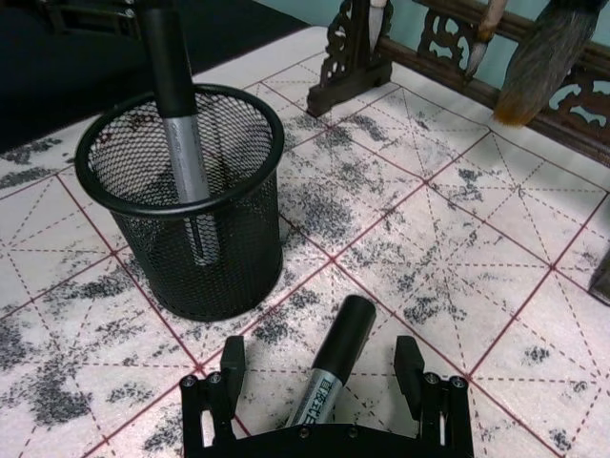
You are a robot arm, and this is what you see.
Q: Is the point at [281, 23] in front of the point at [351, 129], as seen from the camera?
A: no
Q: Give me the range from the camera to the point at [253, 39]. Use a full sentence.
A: The camera is separated from the point at [253, 39] by 42.3 cm.
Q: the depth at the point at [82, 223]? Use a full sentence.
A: Looking through the camera, the point at [82, 223] is about 25.2 cm away.
